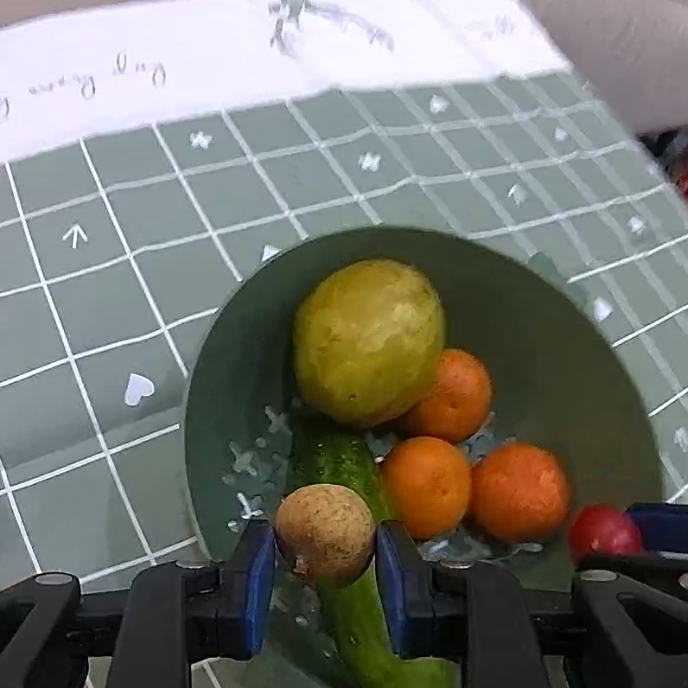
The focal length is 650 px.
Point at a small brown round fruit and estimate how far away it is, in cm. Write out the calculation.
Pixel: (321, 525)
Endpoints: (324, 484), (324, 585)
Span in pixels = 585 - 484 = 101 px
True span ≈ 2.4 cm
Depth = focal length × true span / span in pixels = 650 × 2.4 / 101 = 15.4 cm
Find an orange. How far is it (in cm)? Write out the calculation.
Pixel: (423, 471)
Endpoints: (409, 438), (449, 529)
Span in pixels = √((449 - 409)² + (529 - 438)²) = 99 px
True span ≈ 4.3 cm
Depth = focal length × true span / span in pixels = 650 × 4.3 / 99 = 28.2 cm
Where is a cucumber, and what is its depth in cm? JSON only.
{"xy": [331, 455], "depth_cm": 25.2}
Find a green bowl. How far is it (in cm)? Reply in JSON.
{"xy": [567, 397], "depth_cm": 28.9}
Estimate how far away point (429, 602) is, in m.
0.102
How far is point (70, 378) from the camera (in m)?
0.279
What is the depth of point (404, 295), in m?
0.244
